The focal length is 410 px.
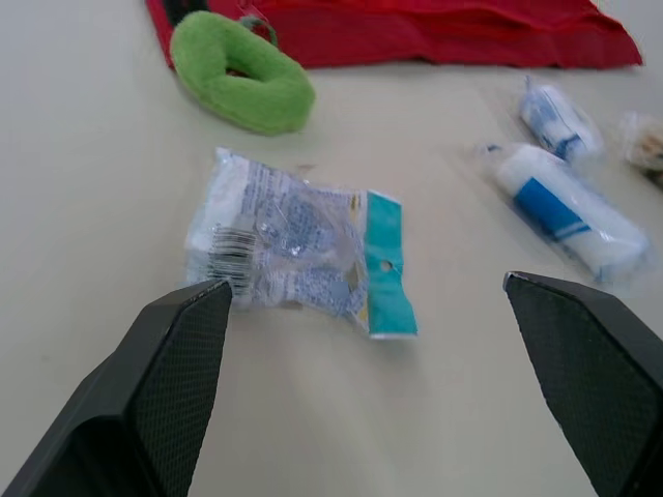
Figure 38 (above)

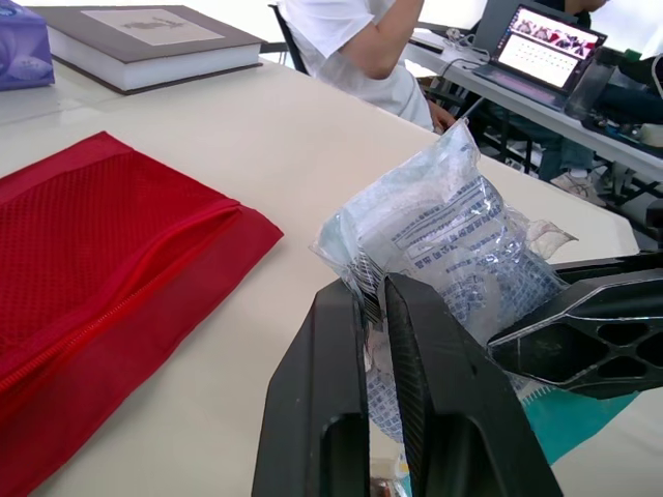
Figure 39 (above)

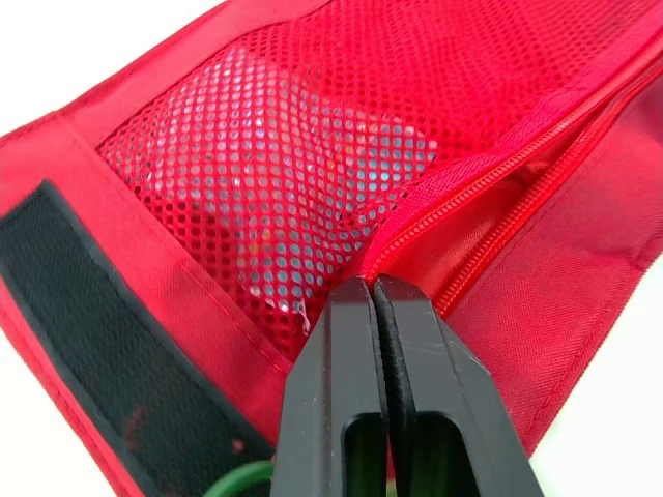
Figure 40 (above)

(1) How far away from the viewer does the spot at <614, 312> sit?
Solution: 10.8 centimeters
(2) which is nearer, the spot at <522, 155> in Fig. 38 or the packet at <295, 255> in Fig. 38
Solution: The packet at <295, 255> in Fig. 38
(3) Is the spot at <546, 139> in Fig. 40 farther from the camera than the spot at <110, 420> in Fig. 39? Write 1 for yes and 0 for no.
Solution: 0
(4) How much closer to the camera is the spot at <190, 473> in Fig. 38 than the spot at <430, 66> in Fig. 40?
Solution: 7.0 centimeters
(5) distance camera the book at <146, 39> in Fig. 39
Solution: 47.8 centimeters
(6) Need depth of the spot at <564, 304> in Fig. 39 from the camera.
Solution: 9.2 centimeters
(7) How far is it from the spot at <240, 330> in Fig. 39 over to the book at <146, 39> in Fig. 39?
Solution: 41.8 centimeters
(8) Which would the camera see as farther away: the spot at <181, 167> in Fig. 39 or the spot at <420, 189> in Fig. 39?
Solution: The spot at <181, 167> in Fig. 39
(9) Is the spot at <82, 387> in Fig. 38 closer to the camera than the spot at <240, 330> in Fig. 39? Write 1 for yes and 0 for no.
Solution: 1
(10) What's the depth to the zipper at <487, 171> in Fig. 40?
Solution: 10.7 centimeters
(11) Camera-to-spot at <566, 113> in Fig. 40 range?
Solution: 11.9 centimeters
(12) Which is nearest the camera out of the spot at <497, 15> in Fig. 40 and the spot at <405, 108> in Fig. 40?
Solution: The spot at <405, 108> in Fig. 40
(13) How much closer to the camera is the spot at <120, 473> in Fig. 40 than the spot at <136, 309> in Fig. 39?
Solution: 12.9 centimeters
